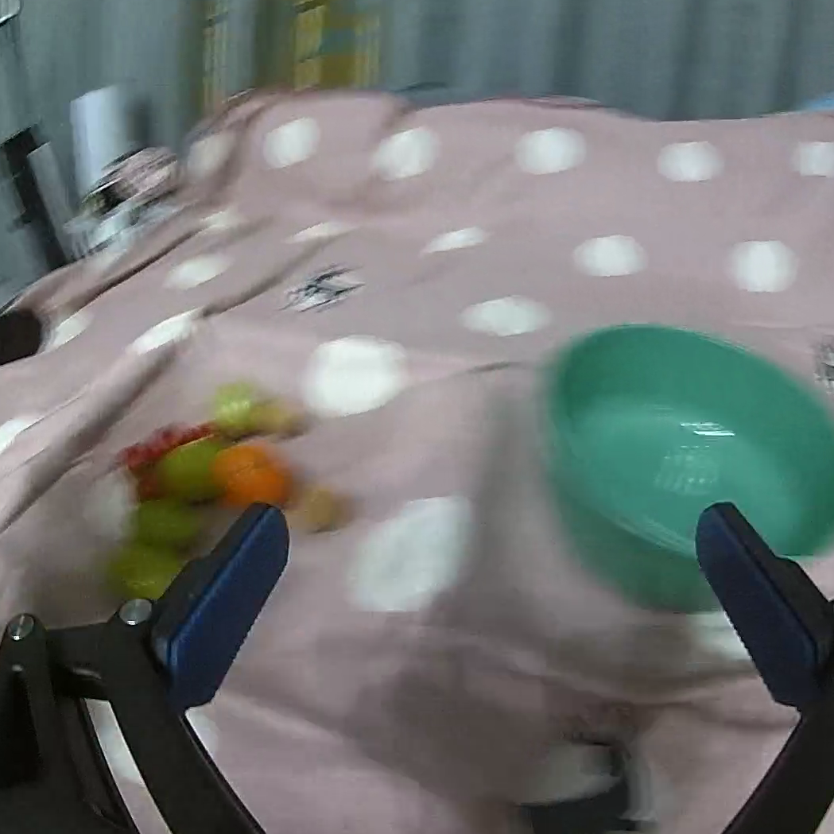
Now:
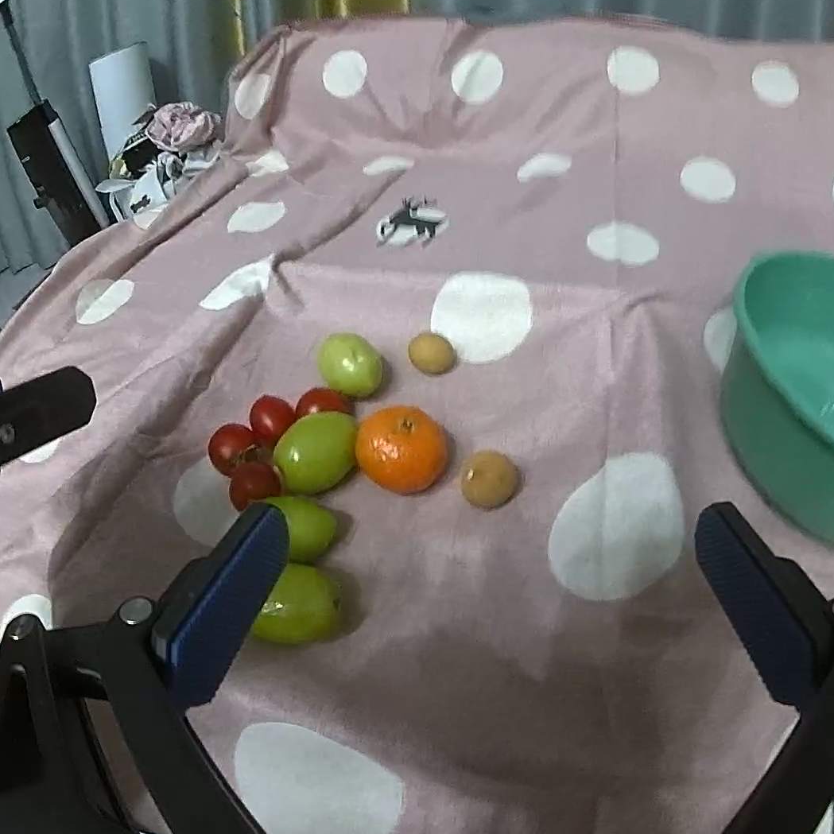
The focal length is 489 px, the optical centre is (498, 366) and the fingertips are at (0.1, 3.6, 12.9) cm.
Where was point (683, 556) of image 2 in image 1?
[462, 583]
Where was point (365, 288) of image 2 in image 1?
[264, 345]
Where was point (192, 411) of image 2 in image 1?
[110, 432]
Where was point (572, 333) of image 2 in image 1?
[425, 393]
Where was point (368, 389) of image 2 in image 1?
[247, 428]
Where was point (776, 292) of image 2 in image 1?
[614, 363]
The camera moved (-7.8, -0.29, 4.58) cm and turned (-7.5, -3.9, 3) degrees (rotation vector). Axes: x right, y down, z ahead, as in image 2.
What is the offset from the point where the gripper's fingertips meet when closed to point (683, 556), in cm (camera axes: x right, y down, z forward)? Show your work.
In image 1: (462, 583)
Lens distortion: too large to triangulate
Estimated depth ≈ 17.5 cm
Right of the camera ≈ 7.4 cm
Down from the camera ≈ 7.6 cm
Offset = (right, down, depth) - fingertips = (7.4, 7.6, 17.5) - (0.1, 3.6, 12.9) = (7.3, 4.0, 4.6) cm
Between the fingers? no
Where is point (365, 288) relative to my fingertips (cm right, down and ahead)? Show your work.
In image 1: (264, 345)
Lens distortion: too large to triangulate
Estimated depth ≈ 33.8 cm
Right of the camera ≈ -9.6 cm
Down from the camera ≈ -5.6 cm
Offset = (right, down, depth) - fingertips = (-9.6, -5.6, 33.8) - (0.1, 3.6, 12.9) = (-9.7, -9.2, 20.9) cm
Between the fingers? no
